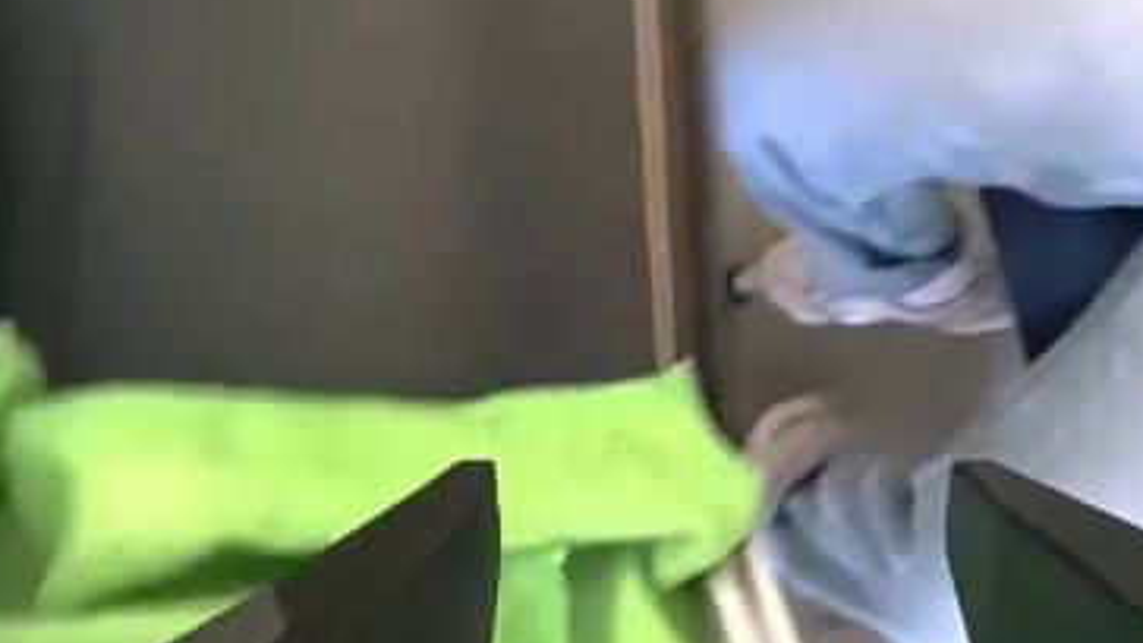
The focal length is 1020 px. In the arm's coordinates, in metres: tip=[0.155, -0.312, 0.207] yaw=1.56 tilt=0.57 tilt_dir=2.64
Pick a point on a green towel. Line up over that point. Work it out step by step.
Green towel: pixel (99, 509)
Spot straight below the gripper: (471, 491)
Offset right in the picture ≈ -0.092 m
Offset up in the picture ≈ -0.003 m
Picture right, in the arm's axes = (cos(yaw), sin(yaw)) = (cos(1.56), sin(1.56)) = (0.011, 1.000)
Picture up, in the arm's axes = (-sin(yaw), cos(yaw)) = (-1.000, 0.011)
Move = offset right × picture right + offset up × picture up = -0.092 × (0.011, 1.000) + (-0.003) × (-1.000, 0.011) = (0.002, -0.092) m
New position = tip + move = (0.155, -0.312) + (0.002, -0.092) = (0.157, -0.404) m
Distance to move = √(0.002² + (-0.092)²) = 0.092 m
Lined up already (within 0.02 m)? 0.092 ≥ 0.02, so no
